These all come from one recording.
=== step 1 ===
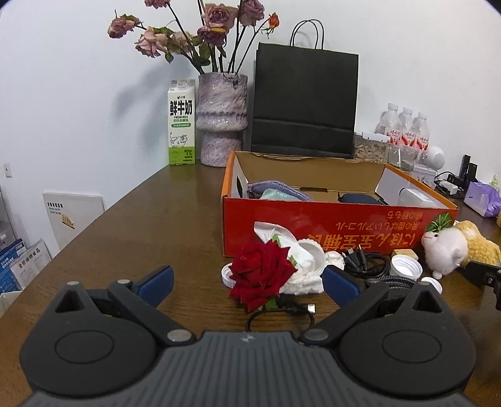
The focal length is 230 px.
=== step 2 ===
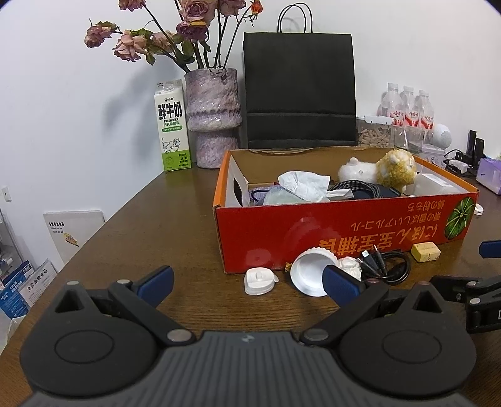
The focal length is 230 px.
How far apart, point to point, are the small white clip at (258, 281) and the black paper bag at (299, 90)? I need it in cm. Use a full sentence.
The actual distance between the small white clip at (258, 281) and the black paper bag at (299, 90) is close to 44.6 cm.
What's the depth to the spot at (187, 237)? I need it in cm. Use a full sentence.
The camera is separated from the spot at (187, 237) by 29.2 cm.
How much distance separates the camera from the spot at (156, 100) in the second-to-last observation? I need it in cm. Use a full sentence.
The distance from the camera to the spot at (156, 100) in the second-to-last observation is 64.5 cm.
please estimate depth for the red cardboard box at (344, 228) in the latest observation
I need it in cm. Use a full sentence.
The red cardboard box at (344, 228) in the latest observation appears at a camera distance of 19.8 cm.
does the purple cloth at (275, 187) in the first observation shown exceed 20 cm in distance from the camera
Yes
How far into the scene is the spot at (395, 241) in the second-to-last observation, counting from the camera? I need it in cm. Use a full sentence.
The picture puts the spot at (395, 241) in the second-to-last observation at a depth of 25.1 cm.
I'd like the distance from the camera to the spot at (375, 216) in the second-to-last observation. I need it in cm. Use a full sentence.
The camera depth at the spot at (375, 216) in the second-to-last observation is 23.4 cm.
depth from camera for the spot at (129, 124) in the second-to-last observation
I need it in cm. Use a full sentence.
The distance between the lens and the spot at (129, 124) in the second-to-last observation is 67.9 cm.
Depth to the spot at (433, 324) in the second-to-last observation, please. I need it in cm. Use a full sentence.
The depth of the spot at (433, 324) in the second-to-last observation is 5.1 cm.
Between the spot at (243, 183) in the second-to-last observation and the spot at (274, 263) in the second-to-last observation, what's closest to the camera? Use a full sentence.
Measured from the camera, the closer of the spot at (243, 183) in the second-to-last observation and the spot at (274, 263) in the second-to-last observation is the spot at (274, 263) in the second-to-last observation.
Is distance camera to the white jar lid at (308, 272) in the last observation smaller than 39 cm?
Yes
